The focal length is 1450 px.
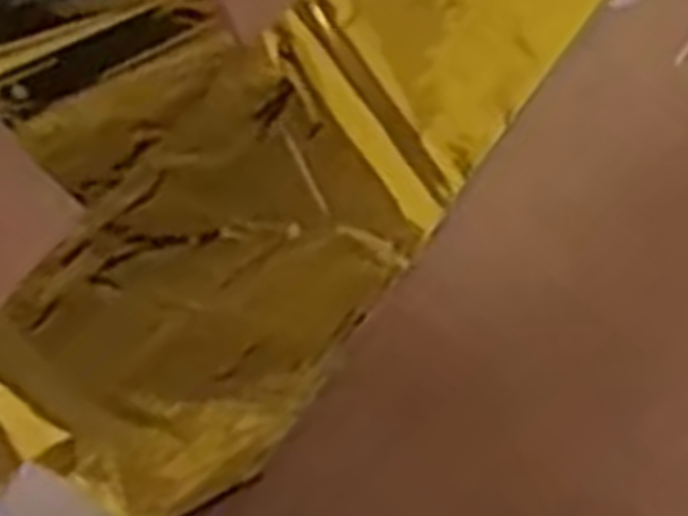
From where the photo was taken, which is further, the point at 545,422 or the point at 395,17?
the point at 395,17

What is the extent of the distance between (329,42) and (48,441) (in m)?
0.189

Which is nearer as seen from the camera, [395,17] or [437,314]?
[437,314]

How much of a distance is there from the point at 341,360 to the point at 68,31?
180 mm

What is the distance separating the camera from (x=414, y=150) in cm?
54.1

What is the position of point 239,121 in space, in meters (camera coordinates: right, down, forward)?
(-0.039, -0.052, 0.559)

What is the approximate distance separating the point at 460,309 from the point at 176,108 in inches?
5.44

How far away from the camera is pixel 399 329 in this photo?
509 mm

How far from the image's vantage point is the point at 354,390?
498 millimetres

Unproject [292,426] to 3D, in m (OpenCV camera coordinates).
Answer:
(-0.017, 0.056, 0.492)

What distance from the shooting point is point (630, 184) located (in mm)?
534

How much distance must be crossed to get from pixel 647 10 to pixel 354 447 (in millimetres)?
219

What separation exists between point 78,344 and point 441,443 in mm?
128

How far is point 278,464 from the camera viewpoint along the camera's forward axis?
48.8 centimetres

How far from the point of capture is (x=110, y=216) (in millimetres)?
541

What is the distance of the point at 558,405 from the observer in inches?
19.44

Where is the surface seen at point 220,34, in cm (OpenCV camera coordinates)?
(-4.8, -8.7, 57.4)

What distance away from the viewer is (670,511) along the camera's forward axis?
47.4cm

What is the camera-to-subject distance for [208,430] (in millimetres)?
497

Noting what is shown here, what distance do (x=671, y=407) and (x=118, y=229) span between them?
207 millimetres
